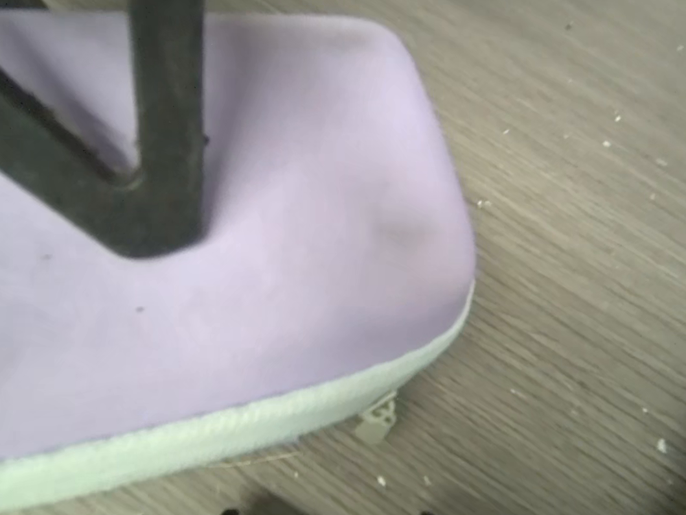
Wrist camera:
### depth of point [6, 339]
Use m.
0.070 meters

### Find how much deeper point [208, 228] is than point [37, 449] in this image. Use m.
0.020 meters

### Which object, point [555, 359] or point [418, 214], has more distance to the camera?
Point [555, 359]

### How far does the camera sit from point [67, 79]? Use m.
0.084 meters

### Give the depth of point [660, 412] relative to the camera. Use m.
0.120 meters

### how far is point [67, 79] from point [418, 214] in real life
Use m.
0.074 meters

